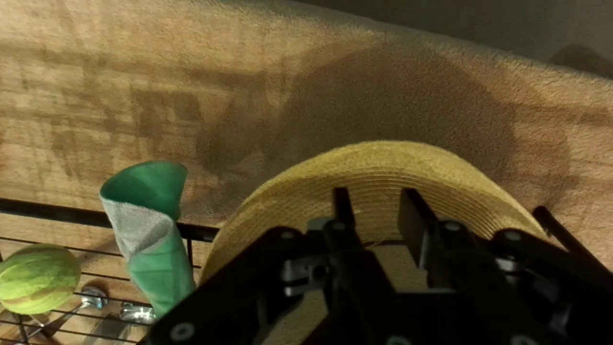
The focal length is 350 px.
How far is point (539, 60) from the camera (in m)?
0.361
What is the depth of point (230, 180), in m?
0.468
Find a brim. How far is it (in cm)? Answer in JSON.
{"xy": [388, 155], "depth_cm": 26.0}
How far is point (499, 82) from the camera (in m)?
0.375
